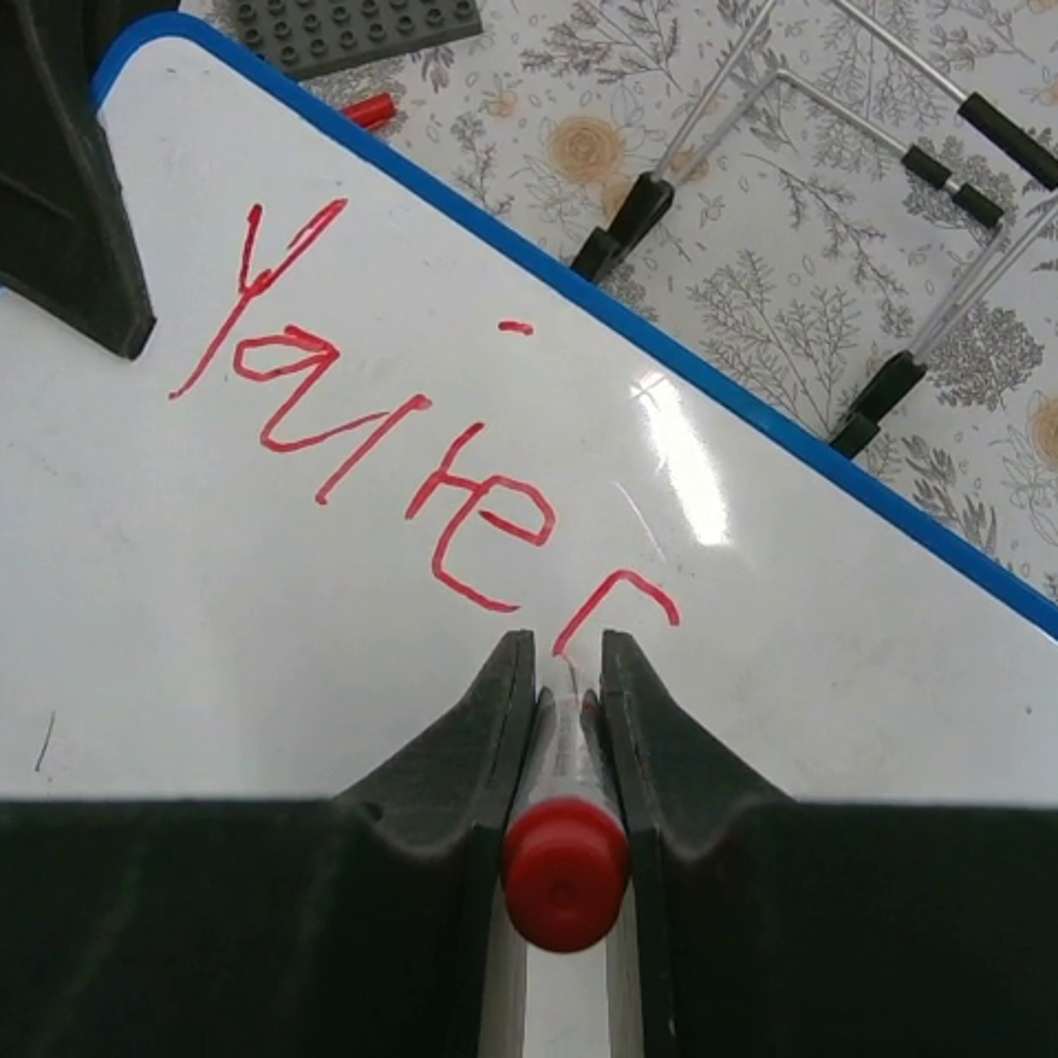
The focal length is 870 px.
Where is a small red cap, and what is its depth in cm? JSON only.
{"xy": [567, 849], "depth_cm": 6.7}
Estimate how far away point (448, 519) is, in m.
0.20
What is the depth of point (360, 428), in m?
0.21
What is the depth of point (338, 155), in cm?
20.7
